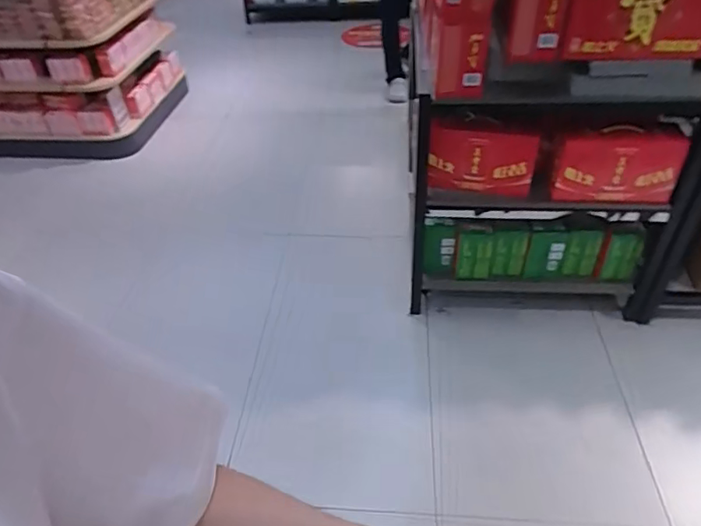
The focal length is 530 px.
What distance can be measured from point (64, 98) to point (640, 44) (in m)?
2.461

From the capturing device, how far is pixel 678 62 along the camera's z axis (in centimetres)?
122.7

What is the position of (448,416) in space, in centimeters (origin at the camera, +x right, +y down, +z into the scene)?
(30.9, 48.5, 167.4)

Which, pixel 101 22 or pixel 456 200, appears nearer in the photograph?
pixel 456 200

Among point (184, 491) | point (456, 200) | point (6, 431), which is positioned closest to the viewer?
point (6, 431)

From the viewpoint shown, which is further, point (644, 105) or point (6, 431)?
point (644, 105)

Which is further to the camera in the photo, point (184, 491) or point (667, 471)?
point (667, 471)

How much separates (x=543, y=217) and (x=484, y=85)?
0.469 meters

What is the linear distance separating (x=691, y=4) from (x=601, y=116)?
31.1cm

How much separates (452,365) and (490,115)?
0.809 m

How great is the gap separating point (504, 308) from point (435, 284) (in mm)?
255

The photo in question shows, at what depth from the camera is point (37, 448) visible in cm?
25.6

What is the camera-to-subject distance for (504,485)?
148.4 cm

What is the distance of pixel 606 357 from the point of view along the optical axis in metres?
1.664

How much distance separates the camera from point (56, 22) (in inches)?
87.81

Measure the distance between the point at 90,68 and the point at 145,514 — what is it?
8.368ft

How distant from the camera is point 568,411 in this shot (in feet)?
5.193

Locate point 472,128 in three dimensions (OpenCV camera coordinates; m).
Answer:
(0.338, -0.374, 1.461)

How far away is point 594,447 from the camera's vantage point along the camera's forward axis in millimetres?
1490

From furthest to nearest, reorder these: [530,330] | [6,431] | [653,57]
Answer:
1. [530,330]
2. [653,57]
3. [6,431]

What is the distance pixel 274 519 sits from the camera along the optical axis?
15.63 inches

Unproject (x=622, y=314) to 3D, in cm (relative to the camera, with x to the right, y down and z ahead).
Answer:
(91.0, 17.2, 177.6)

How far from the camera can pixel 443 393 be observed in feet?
5.639
